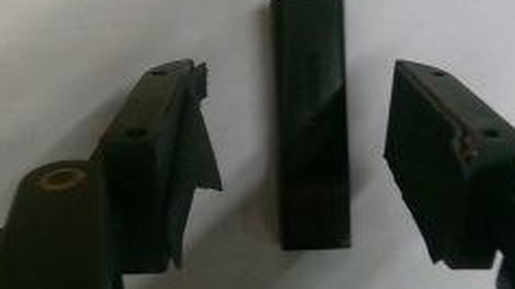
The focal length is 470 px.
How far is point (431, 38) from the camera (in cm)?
12.5
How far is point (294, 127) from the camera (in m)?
0.109
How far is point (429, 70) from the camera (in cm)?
9.9
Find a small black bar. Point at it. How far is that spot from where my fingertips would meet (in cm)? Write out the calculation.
Where the fingertips would meet: pixel (292, 108), depth ≈ 10.8 cm
Small black bar: pixel (307, 31), depth ≈ 11.2 cm
Ahead = object depth − fingertip depth = 11.2 − 10.8 = 0.4 cm
Right of the fingertips ≈ 0.4 cm
Down from the fingertips ≈ -1.8 cm
Straight-line distance = √(ahead² + right² + down²) = √(0.4² + 0.4² + (-1.8)²) = 1.9 cm
